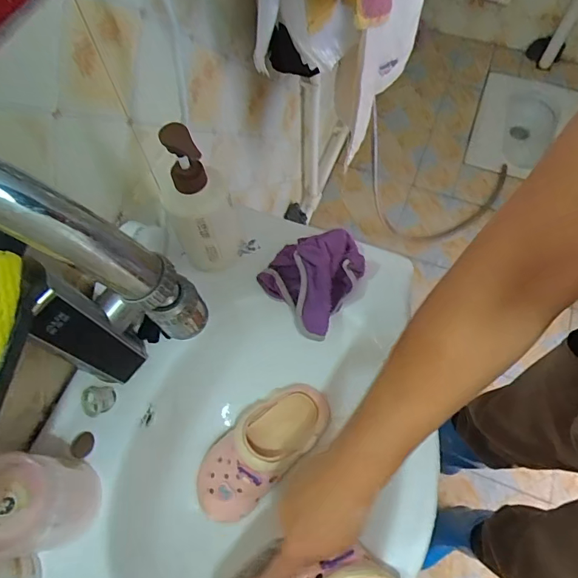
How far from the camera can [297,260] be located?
54.5 centimetres

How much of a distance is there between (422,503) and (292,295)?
0.264m

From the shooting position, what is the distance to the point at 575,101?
186.1 cm

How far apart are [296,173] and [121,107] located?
2.543ft

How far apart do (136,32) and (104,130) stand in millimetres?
100

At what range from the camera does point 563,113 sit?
6.073 ft

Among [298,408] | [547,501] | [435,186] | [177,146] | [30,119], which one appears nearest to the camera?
[30,119]

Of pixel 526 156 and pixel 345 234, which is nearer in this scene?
pixel 345 234

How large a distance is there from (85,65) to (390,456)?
1.409 ft

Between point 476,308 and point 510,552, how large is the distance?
2.152 ft

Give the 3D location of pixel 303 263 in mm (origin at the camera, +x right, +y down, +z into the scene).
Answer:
(18, -32, 541)

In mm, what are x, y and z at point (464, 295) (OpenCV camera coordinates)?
(125, 5, 313)

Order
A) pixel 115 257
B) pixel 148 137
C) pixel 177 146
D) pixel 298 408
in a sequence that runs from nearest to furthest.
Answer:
pixel 115 257
pixel 177 146
pixel 148 137
pixel 298 408

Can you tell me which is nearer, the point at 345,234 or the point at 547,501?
the point at 345,234

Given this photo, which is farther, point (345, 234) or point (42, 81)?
point (345, 234)

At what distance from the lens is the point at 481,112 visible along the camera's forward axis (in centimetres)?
182.5

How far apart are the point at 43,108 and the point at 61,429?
1.084 feet

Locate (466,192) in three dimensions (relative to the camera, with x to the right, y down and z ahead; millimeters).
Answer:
(645, -350, 1603)

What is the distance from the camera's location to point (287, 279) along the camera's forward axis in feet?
1.815

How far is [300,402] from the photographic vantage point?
576 millimetres

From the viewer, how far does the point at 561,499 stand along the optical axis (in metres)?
1.116

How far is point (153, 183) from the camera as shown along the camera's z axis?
0.555m

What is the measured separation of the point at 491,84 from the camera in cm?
191.1
